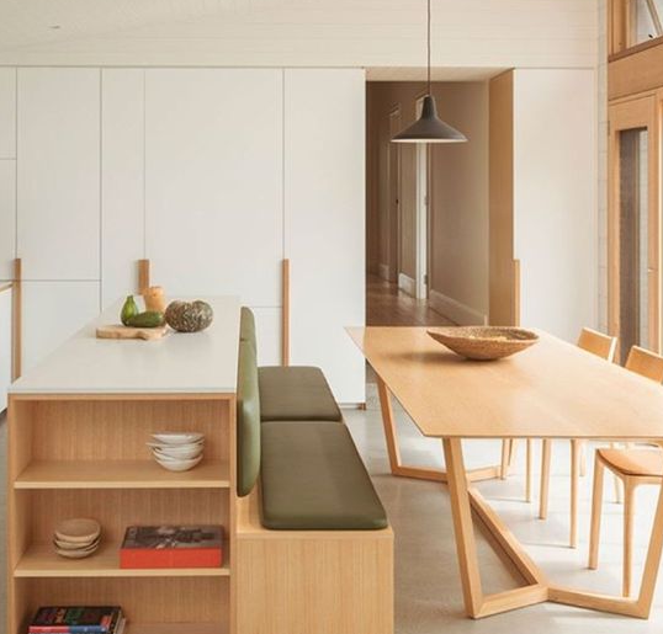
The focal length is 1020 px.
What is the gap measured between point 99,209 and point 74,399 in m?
4.19

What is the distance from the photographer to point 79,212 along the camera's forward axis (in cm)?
684

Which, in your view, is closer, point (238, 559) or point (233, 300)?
point (238, 559)

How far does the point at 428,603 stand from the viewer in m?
3.53

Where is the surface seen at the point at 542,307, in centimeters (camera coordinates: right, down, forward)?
(145, -7, 699)

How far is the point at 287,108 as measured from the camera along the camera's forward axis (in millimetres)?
6848

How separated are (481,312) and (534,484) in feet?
12.3

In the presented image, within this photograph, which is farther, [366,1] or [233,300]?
[366,1]

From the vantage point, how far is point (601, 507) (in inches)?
169

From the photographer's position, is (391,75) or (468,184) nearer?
(391,75)

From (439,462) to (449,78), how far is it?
10.3 ft

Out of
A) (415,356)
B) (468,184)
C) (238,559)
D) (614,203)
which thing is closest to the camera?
(238,559)

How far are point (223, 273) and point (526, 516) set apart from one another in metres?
3.09

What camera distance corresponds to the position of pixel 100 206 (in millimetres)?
6848

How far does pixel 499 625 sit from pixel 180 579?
107 centimetres

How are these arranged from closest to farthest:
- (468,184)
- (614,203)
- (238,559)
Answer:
1. (238,559)
2. (614,203)
3. (468,184)

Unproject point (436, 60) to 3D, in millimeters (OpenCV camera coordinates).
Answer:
(705, -1717, 6824)

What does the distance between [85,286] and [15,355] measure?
659mm

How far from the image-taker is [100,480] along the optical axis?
2871mm

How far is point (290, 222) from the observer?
6.93m

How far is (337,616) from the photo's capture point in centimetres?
294

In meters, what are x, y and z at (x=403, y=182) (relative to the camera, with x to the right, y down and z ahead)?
(0.97, -1.80, 13.64)

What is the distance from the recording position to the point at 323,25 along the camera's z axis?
22.3 ft
